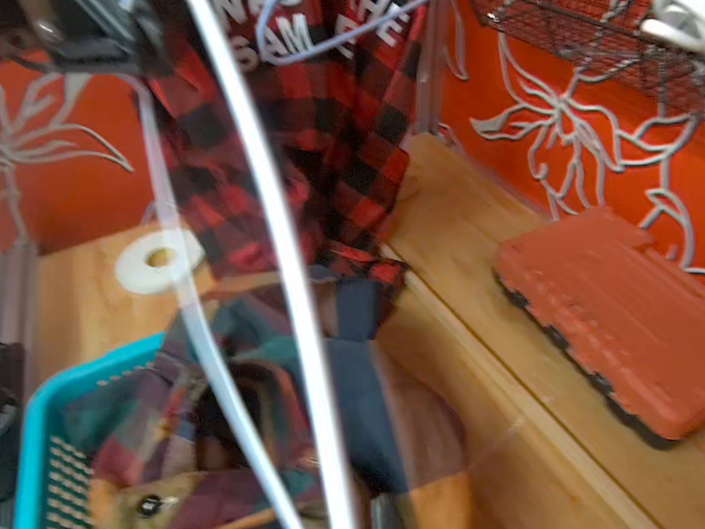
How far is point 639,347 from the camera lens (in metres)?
0.457

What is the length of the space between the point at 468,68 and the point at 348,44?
375 millimetres

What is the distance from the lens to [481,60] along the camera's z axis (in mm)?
773

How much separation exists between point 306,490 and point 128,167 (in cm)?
62.5

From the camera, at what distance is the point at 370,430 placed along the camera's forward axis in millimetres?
321

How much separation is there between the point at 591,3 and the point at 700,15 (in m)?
0.319

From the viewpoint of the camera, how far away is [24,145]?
67.0 centimetres

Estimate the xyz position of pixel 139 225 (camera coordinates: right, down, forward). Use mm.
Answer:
(-365, -63, 808)

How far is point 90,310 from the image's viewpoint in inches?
24.87

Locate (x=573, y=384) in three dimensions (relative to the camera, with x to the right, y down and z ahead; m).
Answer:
(0.245, 0.122, 0.499)

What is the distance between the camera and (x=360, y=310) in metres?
0.429

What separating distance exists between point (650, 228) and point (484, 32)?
394mm

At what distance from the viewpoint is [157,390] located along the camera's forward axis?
39.8cm

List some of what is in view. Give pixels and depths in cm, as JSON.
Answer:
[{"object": "red-and-black shirt", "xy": [338, 94], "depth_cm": 54.1}]

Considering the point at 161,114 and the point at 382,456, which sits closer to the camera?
the point at 382,456

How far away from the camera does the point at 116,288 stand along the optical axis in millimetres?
657

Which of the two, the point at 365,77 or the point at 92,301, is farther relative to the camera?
the point at 92,301

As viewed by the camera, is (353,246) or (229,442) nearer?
(229,442)
